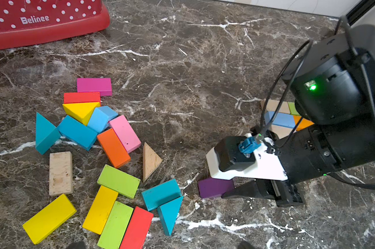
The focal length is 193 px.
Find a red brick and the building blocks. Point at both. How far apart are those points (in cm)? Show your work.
Red brick: at (136, 231), depth: about 27.8 cm
Building blocks: at (114, 146), depth: about 31.7 cm
Difference across the image: about 12.0 cm
Depth difference = 31.7 - 27.8 = 3.9 cm
Total distance = sqrt(difference across the image^2 + depth difference^2) = sqrt(12.0^2 + 3.9^2) = 12.6 cm
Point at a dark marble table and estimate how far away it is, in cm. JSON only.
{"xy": [183, 60], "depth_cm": 44.0}
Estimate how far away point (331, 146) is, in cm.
20.3
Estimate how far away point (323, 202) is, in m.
0.38
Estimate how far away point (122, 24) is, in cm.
44.2
